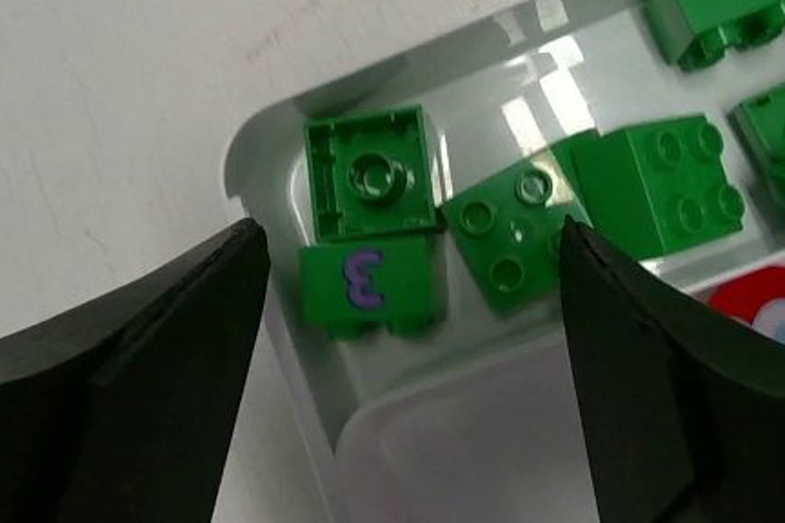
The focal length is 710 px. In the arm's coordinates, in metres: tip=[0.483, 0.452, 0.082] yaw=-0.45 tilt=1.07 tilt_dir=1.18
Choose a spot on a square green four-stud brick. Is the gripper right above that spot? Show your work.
Square green four-stud brick: at (358, 284)
Going straight down, the gripper lands at: (428, 244)
Error right in the picture ≈ -0.017 m
Error up in the picture ≈ -0.009 m
Picture right, in the arm's axes = (cos(yaw), sin(yaw)) = (cos(-0.45), sin(-0.45)) = (0.900, -0.435)
Picture up, in the arm's axes = (-sin(yaw), cos(yaw)) = (0.435, 0.900)
Move = error right * picture right + error up * picture up = -0.017 * (0.900, -0.435) + (-0.009) * (0.435, 0.900) = (-0.019, -0.001) m
Target = tip + move = (0.483, 0.452) + (-0.019, -0.001) = (0.464, 0.451) m
Length of the move = sqrt((-0.019)^2 + (-0.001)^2) = 0.019 m
Lined up (within 0.02 m)? 0.019 < 0.02, so yes
